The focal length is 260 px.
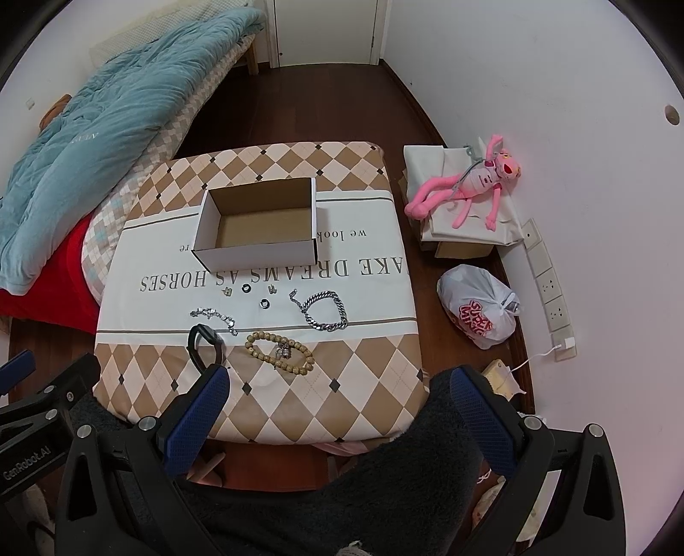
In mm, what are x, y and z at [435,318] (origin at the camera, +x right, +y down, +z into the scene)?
(322, 92, 842)

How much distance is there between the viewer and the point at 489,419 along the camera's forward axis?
71mm

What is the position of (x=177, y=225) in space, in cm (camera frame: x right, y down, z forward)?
(-30.9, -12.5, 42.4)

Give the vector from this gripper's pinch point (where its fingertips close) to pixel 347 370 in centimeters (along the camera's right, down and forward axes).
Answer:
(0.9, 7.0, 21.5)

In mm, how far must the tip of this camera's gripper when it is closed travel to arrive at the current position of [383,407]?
238

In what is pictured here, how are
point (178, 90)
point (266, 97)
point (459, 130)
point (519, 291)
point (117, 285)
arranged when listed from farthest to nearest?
point (266, 97) → point (459, 130) → point (519, 291) → point (178, 90) → point (117, 285)

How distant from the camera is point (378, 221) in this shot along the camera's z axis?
1.437 ft

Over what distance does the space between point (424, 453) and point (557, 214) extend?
70.0 cm

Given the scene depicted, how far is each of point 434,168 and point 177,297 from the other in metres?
0.88

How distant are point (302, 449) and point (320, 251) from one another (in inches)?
23.11

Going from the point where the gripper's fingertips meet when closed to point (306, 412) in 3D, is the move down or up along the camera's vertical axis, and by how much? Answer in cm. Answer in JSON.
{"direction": "down", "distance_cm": 12.3}

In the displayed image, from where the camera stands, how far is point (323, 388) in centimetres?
33.4

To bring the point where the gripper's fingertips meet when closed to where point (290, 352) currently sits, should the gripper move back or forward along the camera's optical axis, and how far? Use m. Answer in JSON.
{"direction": "forward", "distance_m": 0.219}

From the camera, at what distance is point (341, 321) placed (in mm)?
368

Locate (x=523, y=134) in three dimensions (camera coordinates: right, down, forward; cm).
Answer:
(57.5, -49.1, 56.4)

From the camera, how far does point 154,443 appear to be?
5.5 centimetres

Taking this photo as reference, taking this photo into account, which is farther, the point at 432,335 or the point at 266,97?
the point at 266,97

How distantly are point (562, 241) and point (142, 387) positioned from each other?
99.6cm

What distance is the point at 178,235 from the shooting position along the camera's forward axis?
41.5 cm

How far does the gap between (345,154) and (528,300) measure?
71.6cm

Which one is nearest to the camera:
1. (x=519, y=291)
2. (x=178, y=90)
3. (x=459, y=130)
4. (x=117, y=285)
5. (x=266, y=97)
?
(x=117, y=285)

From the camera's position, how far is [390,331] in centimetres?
36.7

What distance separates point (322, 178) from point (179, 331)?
0.37 metres

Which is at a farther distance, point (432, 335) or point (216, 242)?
point (432, 335)

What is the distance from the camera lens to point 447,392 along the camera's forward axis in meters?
0.34

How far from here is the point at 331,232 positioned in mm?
426

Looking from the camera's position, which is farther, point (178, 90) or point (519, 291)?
point (519, 291)
